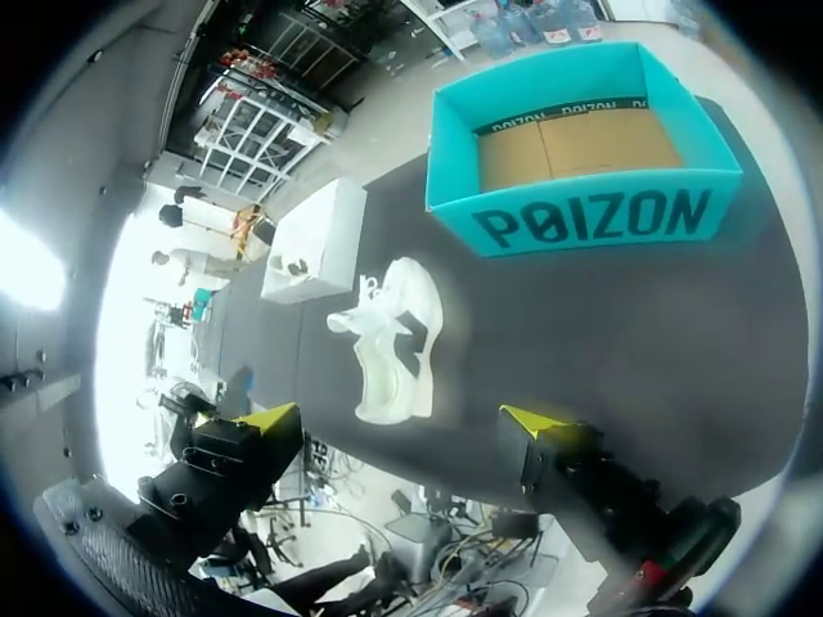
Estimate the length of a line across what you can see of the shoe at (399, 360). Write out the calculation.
Real span ≈ 24.2 cm
Edges: (373, 278), (417, 416)
Apparent span = √((417 − 373)² + (416 − 278)²) = 145 px
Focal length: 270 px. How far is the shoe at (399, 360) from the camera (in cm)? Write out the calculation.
Distance from the camera = focal length × real span / apparent span = 270 × 24.2 / 145 = 45.1 cm
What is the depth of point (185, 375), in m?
3.023
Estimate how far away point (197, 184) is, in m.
3.347
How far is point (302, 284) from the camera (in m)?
0.628
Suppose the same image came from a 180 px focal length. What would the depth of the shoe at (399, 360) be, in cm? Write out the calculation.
Distance from the camera = focal length × real span / apparent span = 180 × 24.2 / 145 = 30.0 cm
